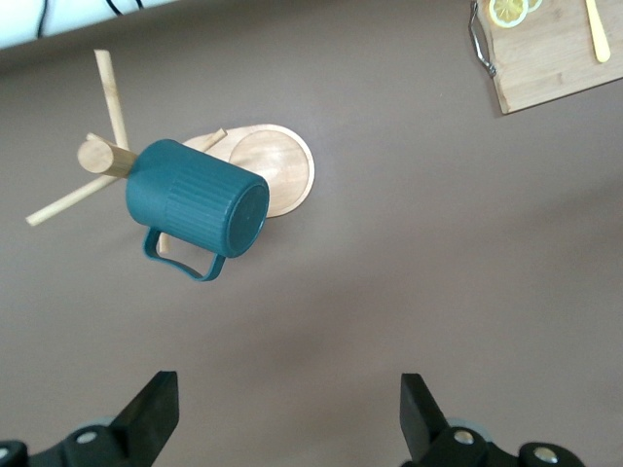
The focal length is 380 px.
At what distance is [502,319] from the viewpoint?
2.032 feet

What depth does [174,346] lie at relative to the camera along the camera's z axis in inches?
22.43

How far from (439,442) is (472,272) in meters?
0.550

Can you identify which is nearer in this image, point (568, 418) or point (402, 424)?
point (402, 424)

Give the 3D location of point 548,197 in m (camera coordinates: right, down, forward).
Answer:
(0.382, -0.065, 0.611)

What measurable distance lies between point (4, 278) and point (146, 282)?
0.198 metres

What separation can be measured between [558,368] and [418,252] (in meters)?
0.324

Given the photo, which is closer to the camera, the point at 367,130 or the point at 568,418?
the point at 367,130

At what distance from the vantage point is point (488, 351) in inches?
24.46

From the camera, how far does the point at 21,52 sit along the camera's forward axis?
516 mm

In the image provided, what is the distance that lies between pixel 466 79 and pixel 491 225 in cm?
23.2

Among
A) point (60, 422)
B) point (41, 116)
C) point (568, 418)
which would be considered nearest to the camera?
point (41, 116)

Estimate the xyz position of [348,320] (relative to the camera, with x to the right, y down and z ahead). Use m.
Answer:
(0.054, 0.130, 0.593)

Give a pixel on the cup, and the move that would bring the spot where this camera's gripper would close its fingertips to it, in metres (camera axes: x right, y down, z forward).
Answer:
[198, 206], offset (-0.084, -0.087, 0.142)

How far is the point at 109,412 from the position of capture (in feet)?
1.865

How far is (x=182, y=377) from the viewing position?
57.5 cm

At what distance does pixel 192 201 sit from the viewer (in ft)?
1.002

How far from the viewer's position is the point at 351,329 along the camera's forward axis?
0.595m
